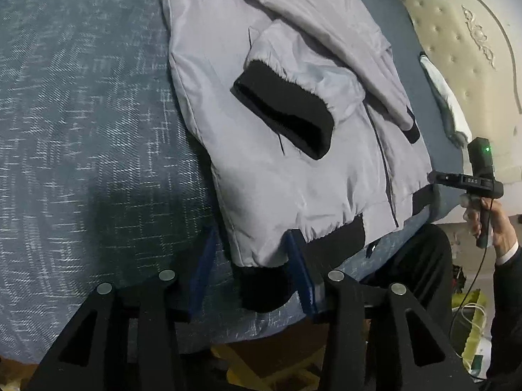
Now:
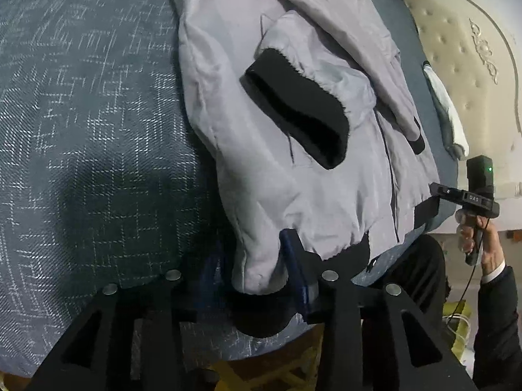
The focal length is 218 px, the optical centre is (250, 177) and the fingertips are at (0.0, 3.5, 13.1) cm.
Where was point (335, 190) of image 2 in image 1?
[325, 178]
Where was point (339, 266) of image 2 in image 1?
[332, 247]
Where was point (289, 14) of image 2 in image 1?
[275, 23]
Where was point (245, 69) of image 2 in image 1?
[233, 81]
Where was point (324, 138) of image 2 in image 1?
[309, 133]
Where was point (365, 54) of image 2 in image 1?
[350, 52]
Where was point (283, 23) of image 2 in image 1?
[269, 33]
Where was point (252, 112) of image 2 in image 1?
[243, 117]
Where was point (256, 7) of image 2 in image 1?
[243, 21]
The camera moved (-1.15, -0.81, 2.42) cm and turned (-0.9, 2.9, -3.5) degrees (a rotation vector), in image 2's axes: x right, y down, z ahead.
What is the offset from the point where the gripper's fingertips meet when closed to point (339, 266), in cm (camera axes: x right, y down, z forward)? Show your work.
Match in image 1: (332, 247)
Lens distortion: too large to triangulate
Estimated depth ≈ 15.2 cm
Right of the camera ≈ 7.0 cm
Down from the camera ≈ 7.1 cm
Offset = (right, down, depth) - fingertips = (7.0, 7.1, 15.2) - (0.0, 3.5, 13.1) = (7.0, 3.6, 2.1) cm
Would closing now pinch that exact spot? no
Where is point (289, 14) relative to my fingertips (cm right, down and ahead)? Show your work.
Match in image 1: (275, 23)
Lens distortion: too large to triangulate
Estimated depth ≈ 16.3 cm
Right of the camera ≈ 3.7 cm
Down from the camera ≈ -15.6 cm
Offset = (right, down, depth) - fingertips = (3.7, -15.6, 16.3) - (0.0, 3.5, 13.1) = (3.7, -19.1, 3.2) cm
Would closing now pinch that exact spot? no
